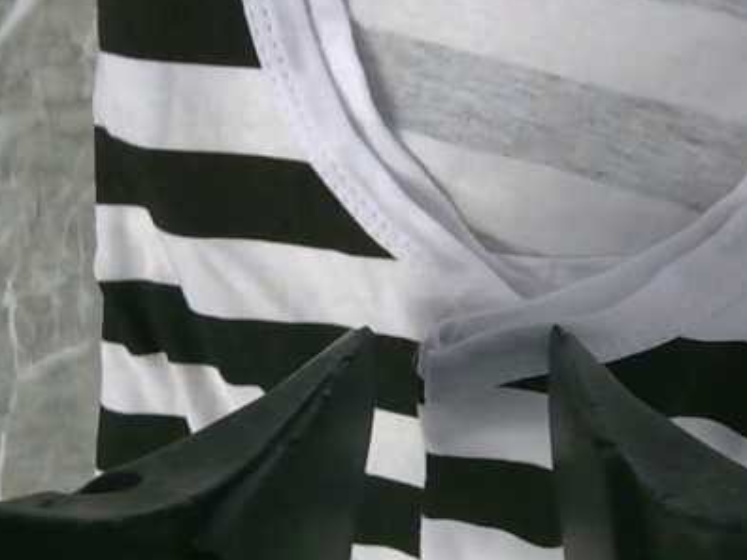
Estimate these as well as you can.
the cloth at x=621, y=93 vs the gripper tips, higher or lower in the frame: Higher.
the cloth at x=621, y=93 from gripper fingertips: 6.2 cm.
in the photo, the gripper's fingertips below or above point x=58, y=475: Above.
